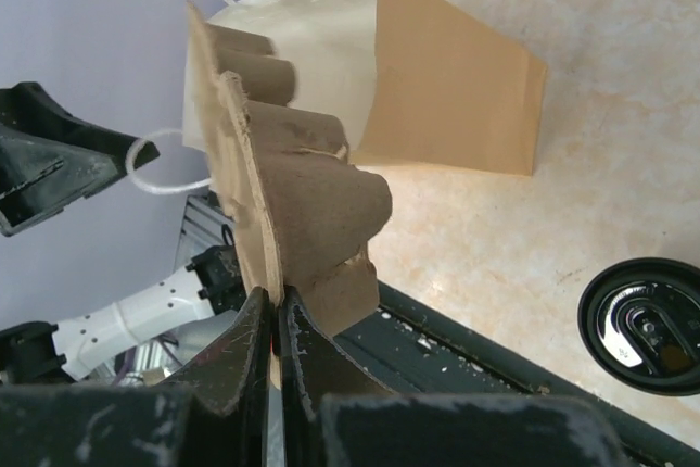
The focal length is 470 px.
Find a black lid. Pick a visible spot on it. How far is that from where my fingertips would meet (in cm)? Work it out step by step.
Where the fingertips would meet: pixel (277, 291), depth: about 14.9 cm
Black lid: pixel (663, 328), depth: about 29.3 cm
Forward = object depth - fingertip depth = 29.3 - 14.9 = 14.4 cm
Right of the fingertips: about 24.0 cm
Down from the fingertips: about 4.4 cm
Total distance = sqrt(forward^2 + right^2 + down^2) = sqrt(14.4^2 + 24.0^2 + 4.4^2) = 28.3 cm
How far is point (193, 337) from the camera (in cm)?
91.9
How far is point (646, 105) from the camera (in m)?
0.40
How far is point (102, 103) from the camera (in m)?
0.77
